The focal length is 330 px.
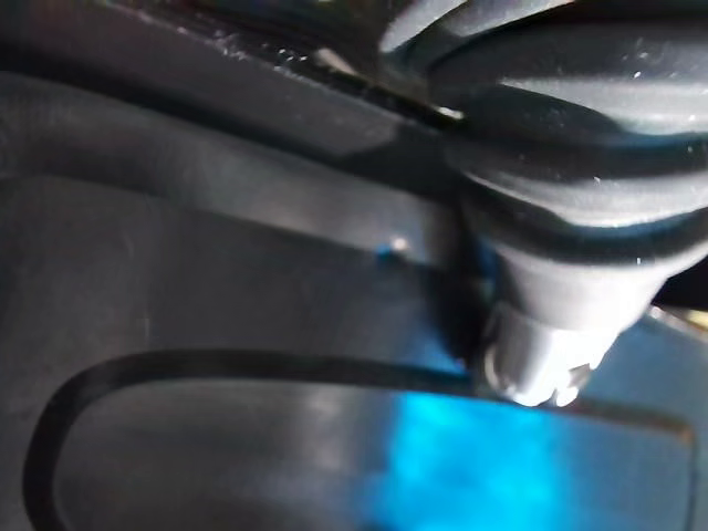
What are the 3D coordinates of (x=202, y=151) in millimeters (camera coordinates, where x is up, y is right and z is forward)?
(32, -42, 87)

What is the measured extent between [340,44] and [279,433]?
107 millimetres

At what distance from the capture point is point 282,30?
7.6 cm

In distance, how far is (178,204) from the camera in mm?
89

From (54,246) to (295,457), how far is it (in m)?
0.089

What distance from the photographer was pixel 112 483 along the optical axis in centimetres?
9.2

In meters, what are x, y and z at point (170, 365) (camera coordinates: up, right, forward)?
(-0.026, -0.055, 0.095)

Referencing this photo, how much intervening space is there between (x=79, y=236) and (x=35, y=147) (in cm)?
2.2

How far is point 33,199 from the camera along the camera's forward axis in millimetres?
82

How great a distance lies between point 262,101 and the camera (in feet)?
0.271

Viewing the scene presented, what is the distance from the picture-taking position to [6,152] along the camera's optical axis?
0.256 ft

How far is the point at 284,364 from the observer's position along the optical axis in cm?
10.3

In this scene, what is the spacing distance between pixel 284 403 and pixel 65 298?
65 mm

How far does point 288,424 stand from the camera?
104 millimetres

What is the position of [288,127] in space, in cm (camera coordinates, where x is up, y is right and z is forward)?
(3.8, -2.0, 8.7)

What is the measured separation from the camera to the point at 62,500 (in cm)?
8.9

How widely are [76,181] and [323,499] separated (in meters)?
0.117

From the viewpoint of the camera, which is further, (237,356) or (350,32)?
(237,356)

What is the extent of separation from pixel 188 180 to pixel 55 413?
0.233 feet
